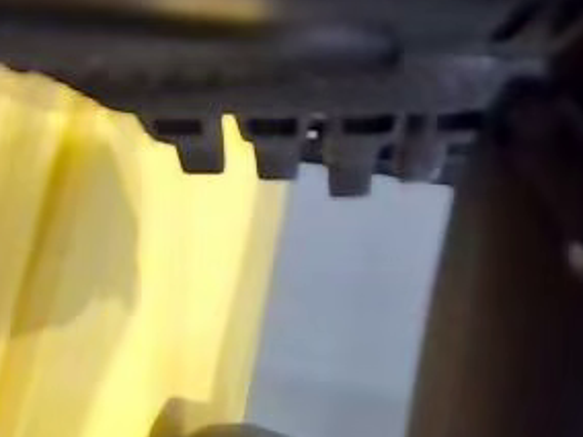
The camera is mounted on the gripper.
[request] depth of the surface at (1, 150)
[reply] Approximately 151 millimetres.
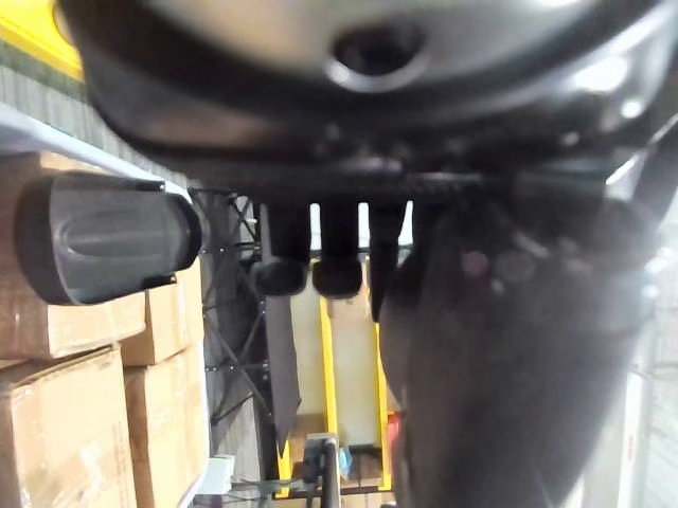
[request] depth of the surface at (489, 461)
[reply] Approximately 65 millimetres.
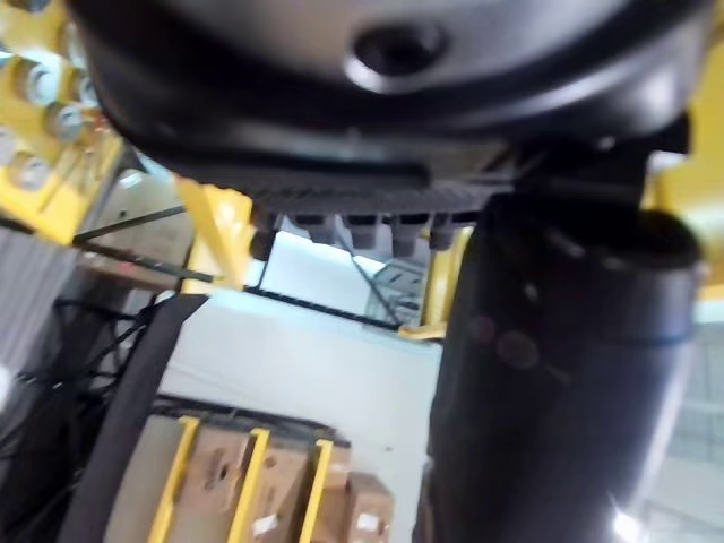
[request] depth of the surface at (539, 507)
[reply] Approximately 52 millimetres.
